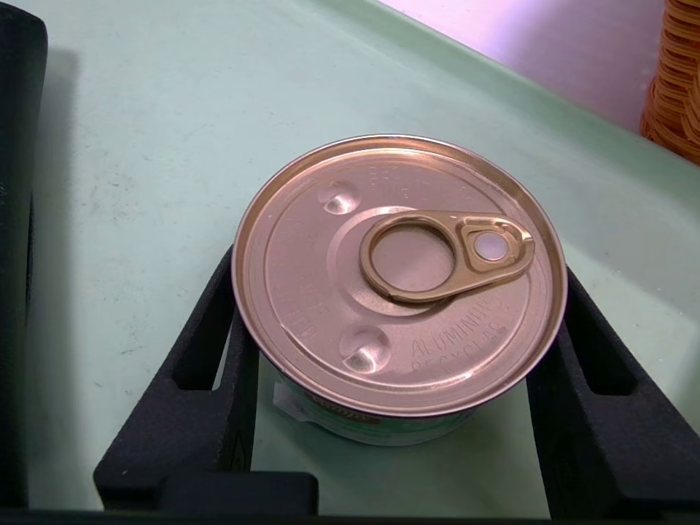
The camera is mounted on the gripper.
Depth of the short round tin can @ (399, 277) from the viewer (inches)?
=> 3.7 in.
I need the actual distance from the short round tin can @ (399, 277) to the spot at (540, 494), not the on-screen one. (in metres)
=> 0.063 m.
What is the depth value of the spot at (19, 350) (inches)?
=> 3.9 in.
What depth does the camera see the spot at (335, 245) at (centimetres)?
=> 9.7 cm.
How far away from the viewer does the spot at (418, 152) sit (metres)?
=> 0.110 m.
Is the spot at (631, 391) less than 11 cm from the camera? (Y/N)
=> Y.
